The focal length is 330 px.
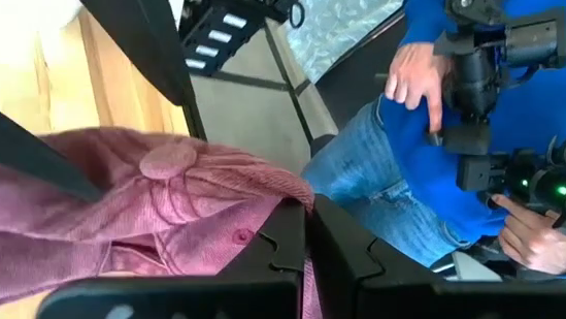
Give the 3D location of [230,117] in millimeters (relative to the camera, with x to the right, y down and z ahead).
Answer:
(-269, -217, 1707)

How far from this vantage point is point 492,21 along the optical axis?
41.1cm

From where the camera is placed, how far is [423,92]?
1.811 ft

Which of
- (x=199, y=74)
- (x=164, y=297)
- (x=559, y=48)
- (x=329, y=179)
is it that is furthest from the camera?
(x=329, y=179)

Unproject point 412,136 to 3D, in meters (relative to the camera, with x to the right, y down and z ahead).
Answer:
(0.264, -0.046, 0.677)

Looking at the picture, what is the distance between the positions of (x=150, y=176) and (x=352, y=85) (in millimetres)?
2184

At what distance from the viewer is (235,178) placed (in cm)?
10.4

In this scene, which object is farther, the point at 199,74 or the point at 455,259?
the point at 455,259

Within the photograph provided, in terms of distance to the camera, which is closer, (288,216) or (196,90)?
(288,216)

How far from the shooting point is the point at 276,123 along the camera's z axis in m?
1.97

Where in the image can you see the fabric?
(147, 214)

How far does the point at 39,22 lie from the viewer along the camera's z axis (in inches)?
11.82

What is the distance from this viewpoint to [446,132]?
54.1cm

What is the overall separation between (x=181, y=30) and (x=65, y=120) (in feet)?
1.06

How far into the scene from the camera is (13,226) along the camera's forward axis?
4.11 inches

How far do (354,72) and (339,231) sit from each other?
219.2 cm

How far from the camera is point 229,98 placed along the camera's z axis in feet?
5.78

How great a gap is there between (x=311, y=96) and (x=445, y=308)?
2380 millimetres
